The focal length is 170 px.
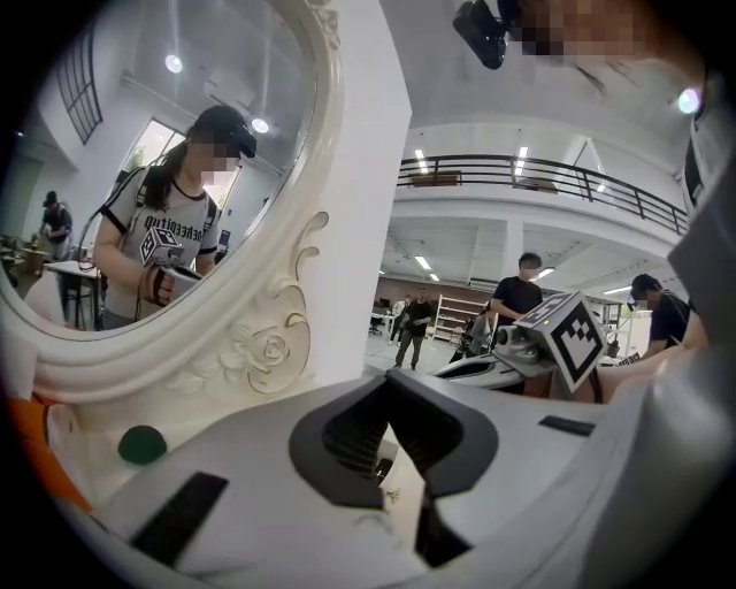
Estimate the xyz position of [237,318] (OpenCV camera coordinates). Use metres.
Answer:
(-0.178, 0.034, 0.188)

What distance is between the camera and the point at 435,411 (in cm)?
6.5

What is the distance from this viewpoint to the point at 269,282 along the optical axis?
8.68 inches

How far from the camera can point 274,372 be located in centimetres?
24.9

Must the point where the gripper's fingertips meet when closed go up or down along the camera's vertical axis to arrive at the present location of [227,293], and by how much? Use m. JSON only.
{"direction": "up", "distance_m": 0.051}

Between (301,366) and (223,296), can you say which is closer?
(223,296)

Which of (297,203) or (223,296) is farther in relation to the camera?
(297,203)

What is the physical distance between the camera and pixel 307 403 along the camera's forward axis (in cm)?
6.9

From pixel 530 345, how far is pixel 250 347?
31.5cm

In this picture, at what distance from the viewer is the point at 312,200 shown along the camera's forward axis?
0.821 ft

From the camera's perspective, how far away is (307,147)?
221mm

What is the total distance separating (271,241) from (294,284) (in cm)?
7.9

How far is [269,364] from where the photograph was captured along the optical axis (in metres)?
0.216

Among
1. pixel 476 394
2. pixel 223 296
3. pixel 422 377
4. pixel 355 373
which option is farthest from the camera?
pixel 355 373

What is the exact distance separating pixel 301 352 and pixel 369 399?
247 millimetres

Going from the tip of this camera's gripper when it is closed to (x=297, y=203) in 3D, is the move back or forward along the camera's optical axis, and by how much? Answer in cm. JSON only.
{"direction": "forward", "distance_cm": 11.9}

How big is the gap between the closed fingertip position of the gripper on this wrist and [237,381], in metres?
0.224

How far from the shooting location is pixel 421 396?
0.076 m

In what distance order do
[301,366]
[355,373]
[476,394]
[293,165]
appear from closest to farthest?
[476,394] < [293,165] < [301,366] < [355,373]

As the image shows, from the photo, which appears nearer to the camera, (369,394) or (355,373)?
(369,394)

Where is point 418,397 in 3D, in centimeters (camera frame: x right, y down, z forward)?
(2.1, 5.3, 7.7)

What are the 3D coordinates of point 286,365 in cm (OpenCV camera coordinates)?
(-15.4, 12.7, 26.8)

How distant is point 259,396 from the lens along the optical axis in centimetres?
21.7

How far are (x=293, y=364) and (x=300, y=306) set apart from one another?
0.345ft

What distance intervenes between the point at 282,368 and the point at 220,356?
0.110 meters

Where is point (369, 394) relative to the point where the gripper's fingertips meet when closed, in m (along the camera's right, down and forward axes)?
(-0.011, 0.001, -0.025)

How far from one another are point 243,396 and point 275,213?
0.876 feet
